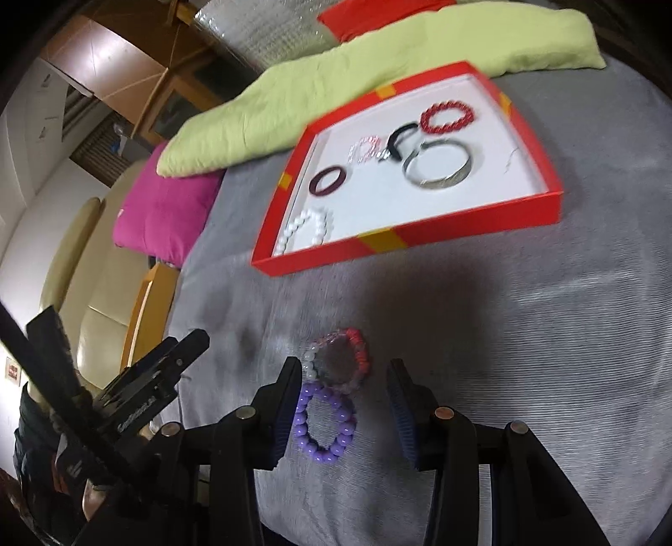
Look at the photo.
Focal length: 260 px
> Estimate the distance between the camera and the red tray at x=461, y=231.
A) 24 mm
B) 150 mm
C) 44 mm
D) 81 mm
B
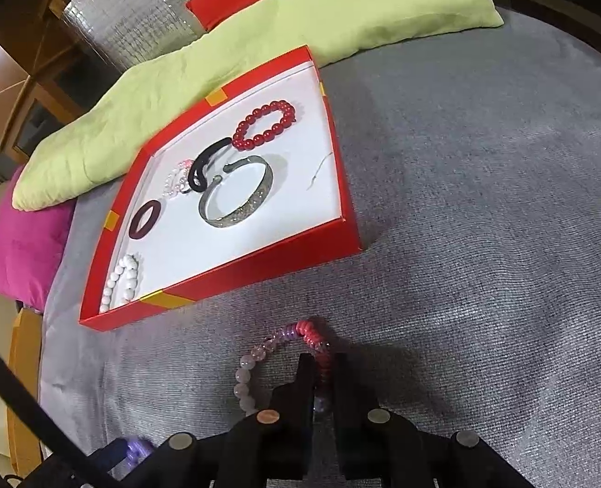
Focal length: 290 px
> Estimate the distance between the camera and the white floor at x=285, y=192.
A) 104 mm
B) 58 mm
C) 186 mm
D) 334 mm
C
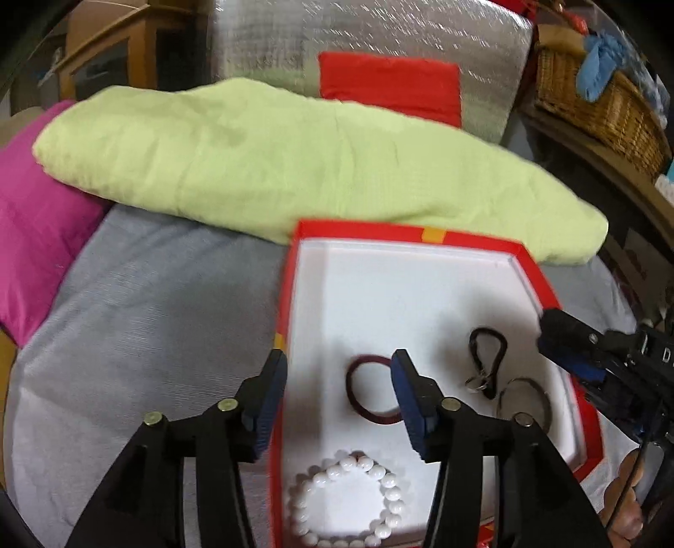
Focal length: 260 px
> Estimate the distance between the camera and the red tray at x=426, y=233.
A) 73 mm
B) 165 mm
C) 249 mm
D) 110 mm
C
